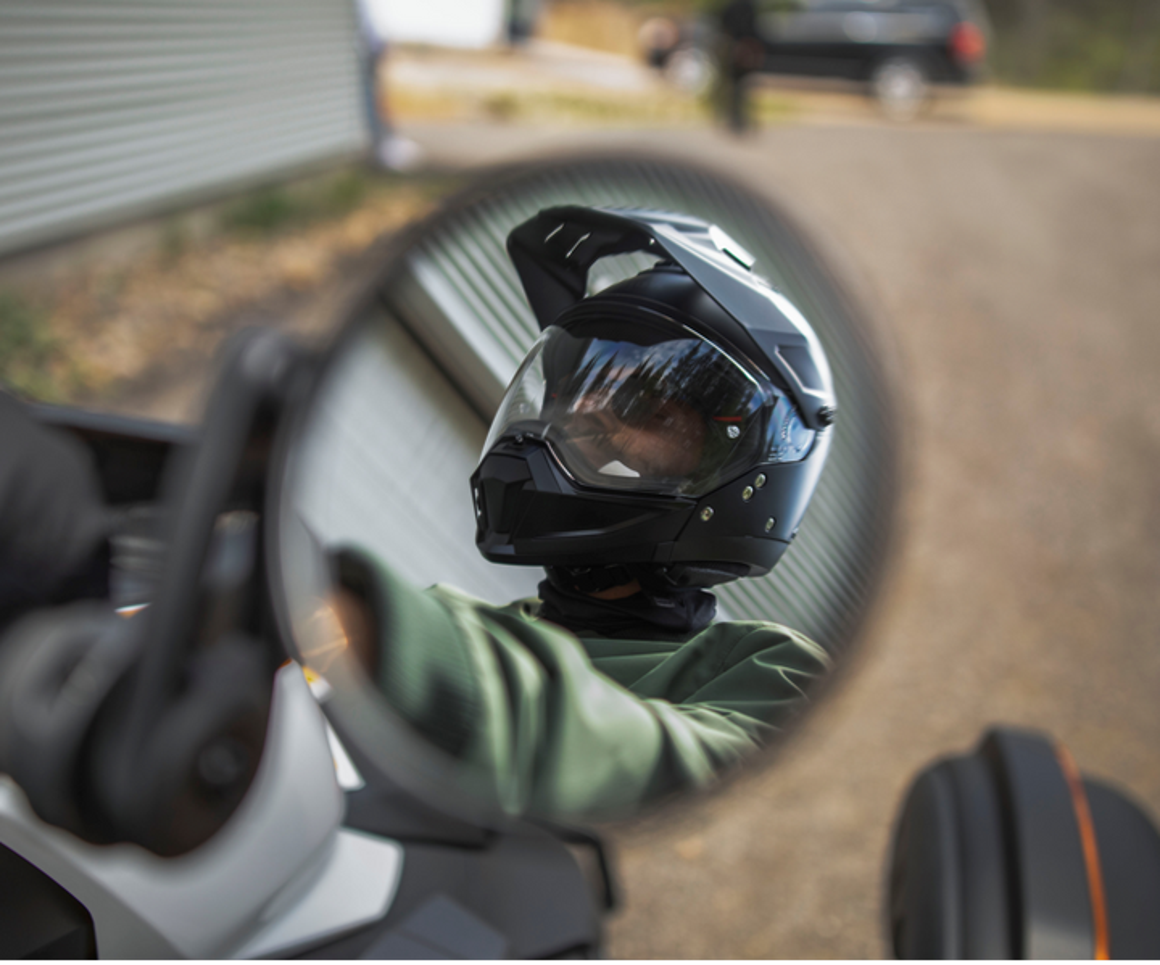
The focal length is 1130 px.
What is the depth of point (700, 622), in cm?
18.5
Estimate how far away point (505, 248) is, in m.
0.199
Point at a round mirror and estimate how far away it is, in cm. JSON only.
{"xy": [426, 509], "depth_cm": 18.9}
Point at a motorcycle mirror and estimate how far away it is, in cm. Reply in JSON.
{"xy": [451, 397], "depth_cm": 19.0}
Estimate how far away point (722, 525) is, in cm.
18.2
